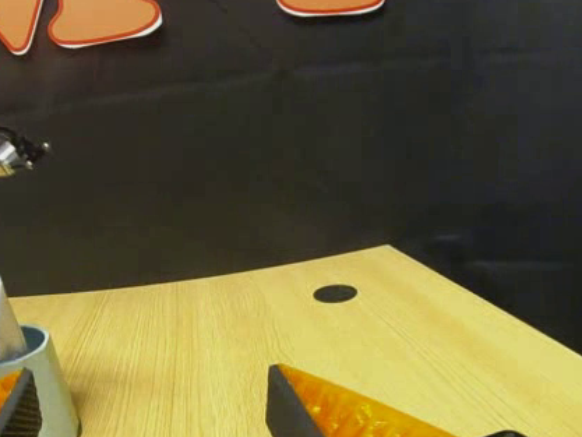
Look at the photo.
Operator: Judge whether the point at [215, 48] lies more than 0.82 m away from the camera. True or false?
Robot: false
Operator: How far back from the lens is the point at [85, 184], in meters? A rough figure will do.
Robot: I'd estimate 0.56 m.
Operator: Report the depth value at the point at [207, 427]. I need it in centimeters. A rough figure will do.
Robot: 29 cm from the camera.
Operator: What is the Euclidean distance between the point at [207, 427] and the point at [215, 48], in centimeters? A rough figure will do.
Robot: Around 48 cm, point to point.
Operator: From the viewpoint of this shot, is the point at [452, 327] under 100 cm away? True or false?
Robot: true
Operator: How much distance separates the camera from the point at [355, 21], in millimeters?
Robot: It's roughly 559 mm from the lens.
